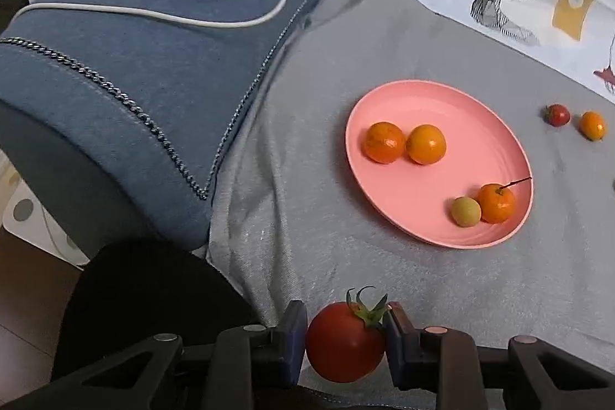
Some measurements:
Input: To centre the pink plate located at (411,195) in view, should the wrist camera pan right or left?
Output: right
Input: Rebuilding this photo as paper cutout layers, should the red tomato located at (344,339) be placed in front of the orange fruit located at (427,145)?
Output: yes
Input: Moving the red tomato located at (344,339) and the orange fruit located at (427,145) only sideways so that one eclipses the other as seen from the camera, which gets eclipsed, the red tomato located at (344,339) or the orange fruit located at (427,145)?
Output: the orange fruit
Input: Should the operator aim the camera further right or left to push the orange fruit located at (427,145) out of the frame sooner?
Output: left
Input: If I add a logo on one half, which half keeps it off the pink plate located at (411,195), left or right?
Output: left
